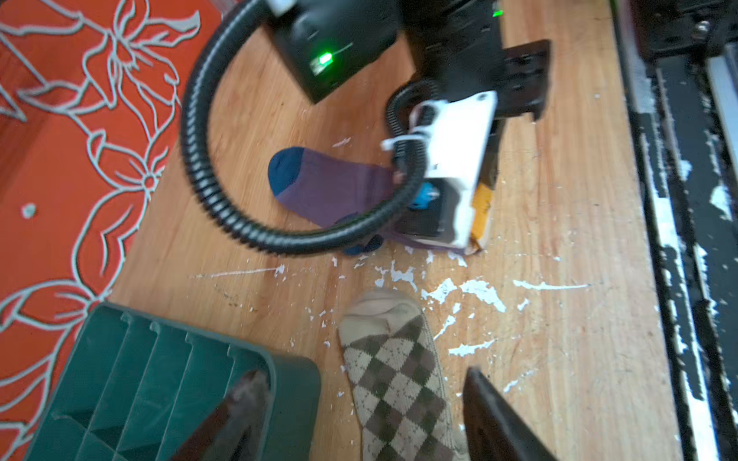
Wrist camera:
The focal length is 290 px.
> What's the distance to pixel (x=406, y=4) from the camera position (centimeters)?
About 15.5 cm.
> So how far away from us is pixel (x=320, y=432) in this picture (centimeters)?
About 27.7 cm from the camera.
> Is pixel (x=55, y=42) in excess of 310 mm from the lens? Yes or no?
Yes
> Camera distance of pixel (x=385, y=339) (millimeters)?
I'd estimate 270 mm.
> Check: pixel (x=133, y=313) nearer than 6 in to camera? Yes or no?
No
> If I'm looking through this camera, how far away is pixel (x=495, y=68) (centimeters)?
About 17.7 cm.
